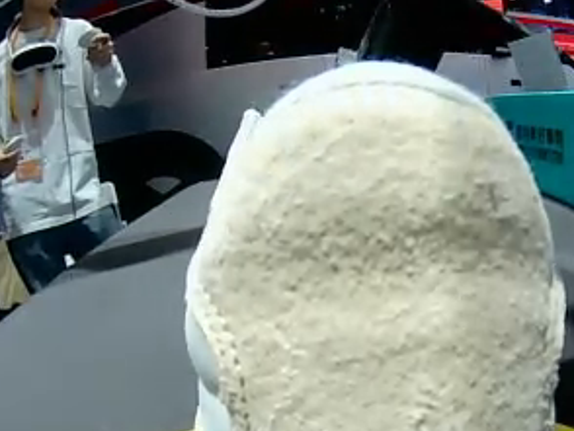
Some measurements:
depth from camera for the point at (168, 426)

0.17 meters

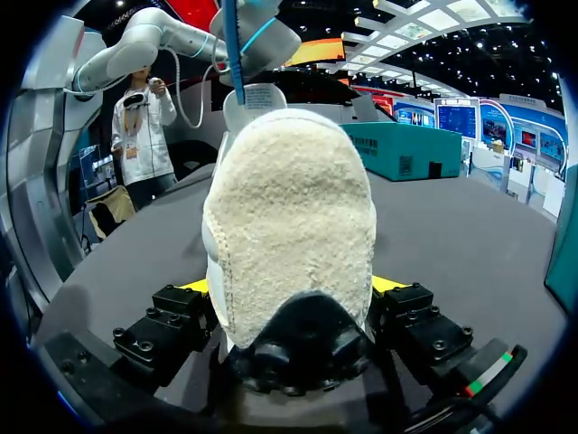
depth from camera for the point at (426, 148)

0.38 meters

